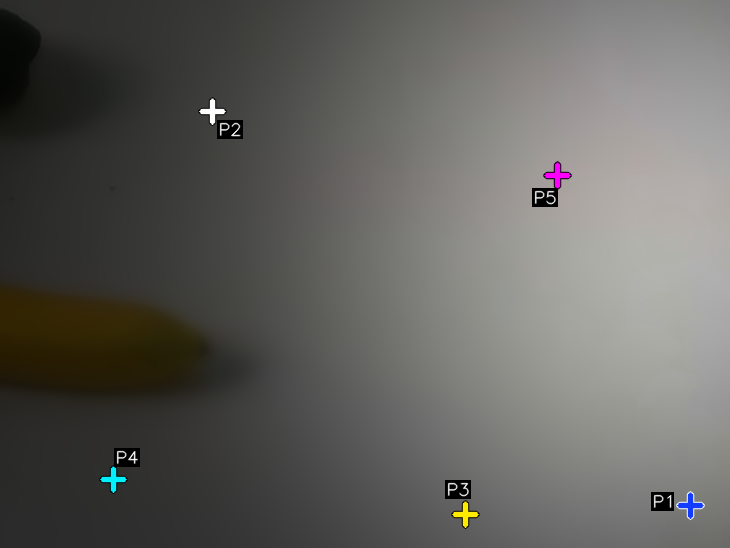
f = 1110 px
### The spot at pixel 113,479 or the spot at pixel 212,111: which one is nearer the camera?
the spot at pixel 113,479

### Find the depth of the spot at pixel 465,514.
40.9 cm

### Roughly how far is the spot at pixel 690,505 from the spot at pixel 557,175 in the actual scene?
17.4 cm

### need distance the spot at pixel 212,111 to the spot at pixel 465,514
25.0 cm

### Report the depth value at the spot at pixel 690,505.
41.1 cm

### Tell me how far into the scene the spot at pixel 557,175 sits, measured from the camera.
52.2 cm

